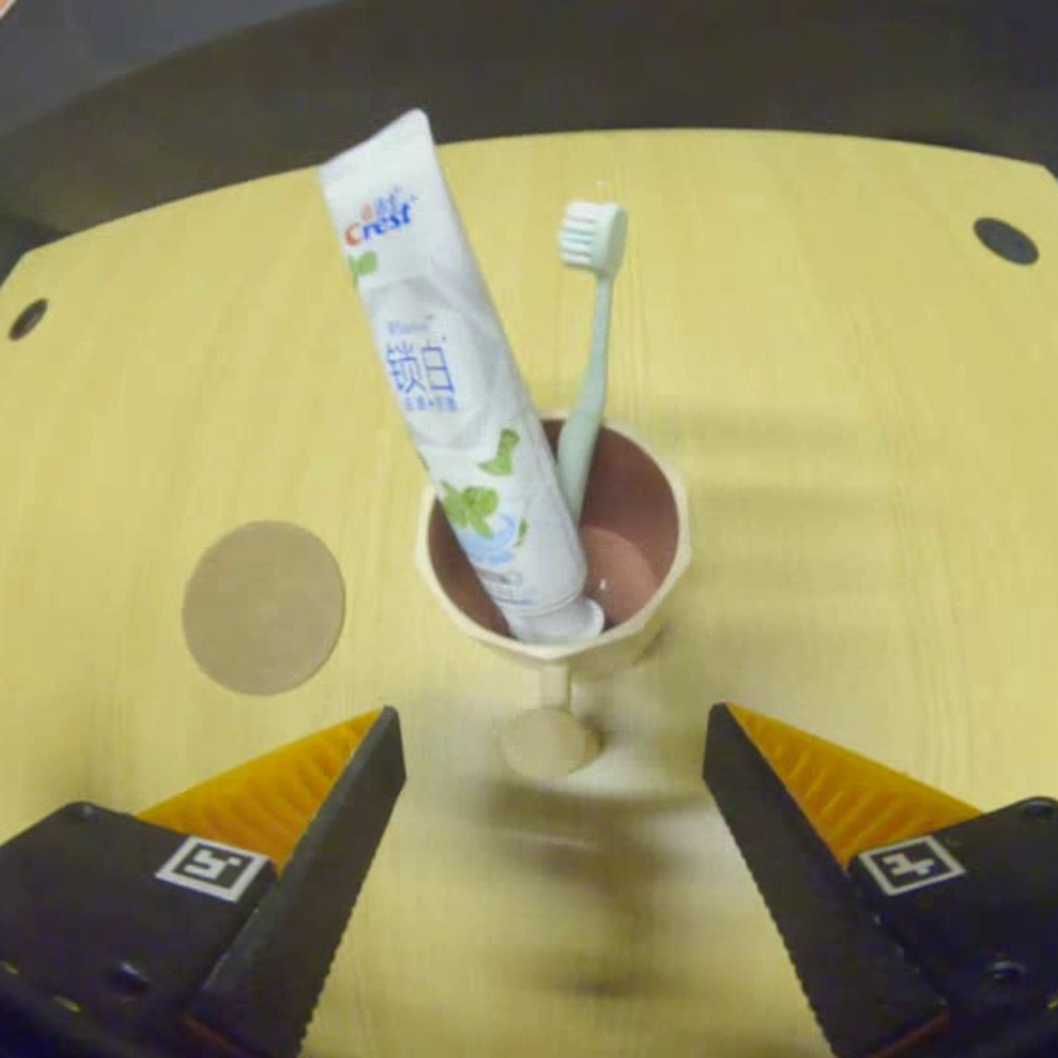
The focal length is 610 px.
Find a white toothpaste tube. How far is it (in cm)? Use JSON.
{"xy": [454, 380], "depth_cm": 13.8}
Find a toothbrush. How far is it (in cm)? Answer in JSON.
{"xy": [591, 223], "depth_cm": 14.3}
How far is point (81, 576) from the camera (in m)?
0.27
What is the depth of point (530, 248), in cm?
34.8
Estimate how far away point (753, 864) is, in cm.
9.6
